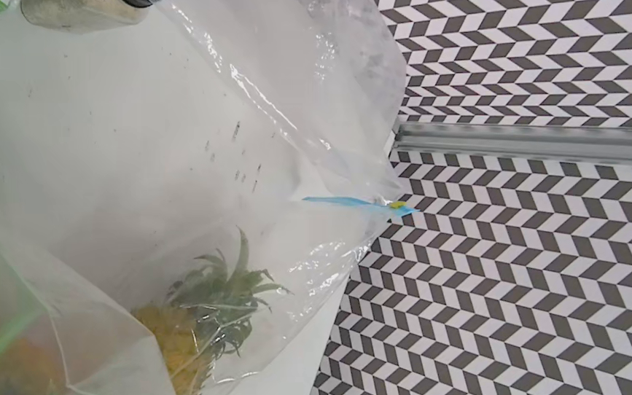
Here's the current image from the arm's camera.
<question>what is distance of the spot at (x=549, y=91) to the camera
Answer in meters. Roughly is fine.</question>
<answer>0.65 m</answer>
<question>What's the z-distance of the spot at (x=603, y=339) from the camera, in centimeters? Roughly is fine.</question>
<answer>64 cm</answer>
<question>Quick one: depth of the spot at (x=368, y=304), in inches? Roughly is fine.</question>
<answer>31 in</answer>
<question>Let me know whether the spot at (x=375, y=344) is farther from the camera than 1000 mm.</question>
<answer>no</answer>
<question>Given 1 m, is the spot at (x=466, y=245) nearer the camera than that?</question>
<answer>yes</answer>
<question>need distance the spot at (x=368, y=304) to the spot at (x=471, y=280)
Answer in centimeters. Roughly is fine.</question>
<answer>15 cm</answer>
